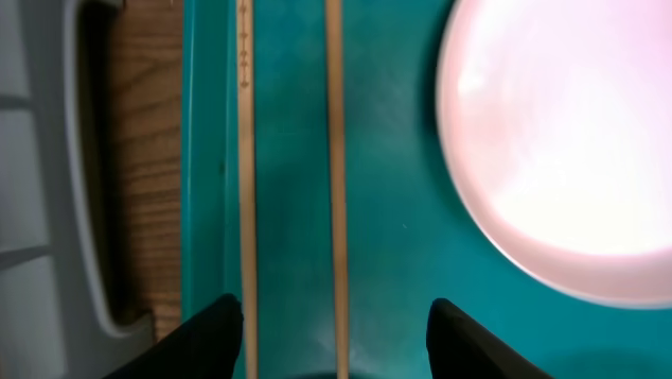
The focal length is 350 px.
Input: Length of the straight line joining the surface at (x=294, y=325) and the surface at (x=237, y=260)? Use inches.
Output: ~1.8 inches
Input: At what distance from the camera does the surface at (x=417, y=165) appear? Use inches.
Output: Estimated at 6.6 inches.
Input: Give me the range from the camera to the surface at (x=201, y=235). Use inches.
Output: Maybe 6.7 inches.
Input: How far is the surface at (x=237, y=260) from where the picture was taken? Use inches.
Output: The surface at (x=237, y=260) sits about 7.0 inches away.
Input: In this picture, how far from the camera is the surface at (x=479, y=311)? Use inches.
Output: Estimated at 7.0 inches.
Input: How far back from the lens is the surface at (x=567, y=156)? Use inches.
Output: That's 6.5 inches.
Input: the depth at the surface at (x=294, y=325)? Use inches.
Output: Maybe 7.1 inches.
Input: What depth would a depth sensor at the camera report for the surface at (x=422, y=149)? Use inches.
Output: Depth: 6.6 inches.
